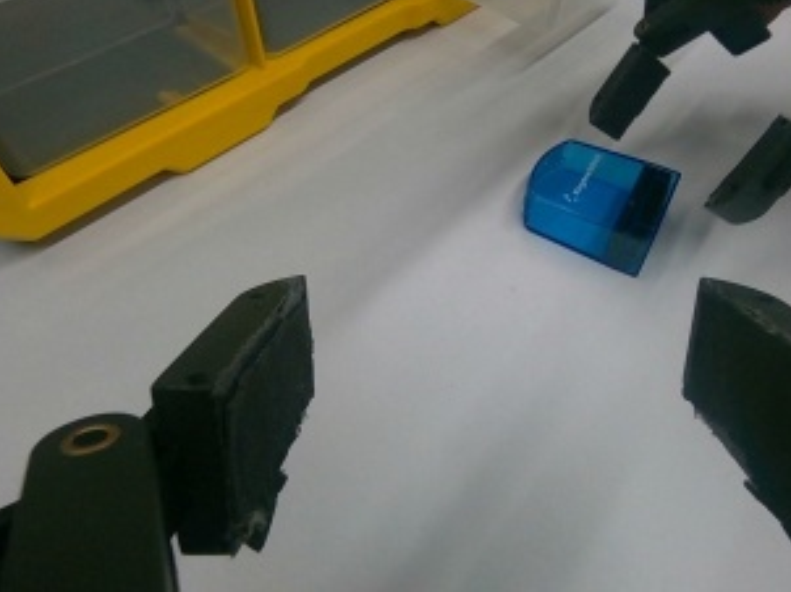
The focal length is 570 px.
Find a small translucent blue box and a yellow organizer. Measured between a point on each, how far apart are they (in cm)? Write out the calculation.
Small translucent blue box: at (601, 205), depth ≈ 23.9 cm
Yellow organizer: at (92, 161), depth ≈ 23.6 cm
Difference across the image ≈ 21.4 cm
Depth difference = 23.9 − 23.6 = 0.3 cm
Total distance = √(difference across the image² + depth difference²) = √(21.4² + 0.3²) = 21.4 cm
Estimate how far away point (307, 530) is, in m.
0.172
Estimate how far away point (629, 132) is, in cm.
30.3
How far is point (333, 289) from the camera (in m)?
0.230
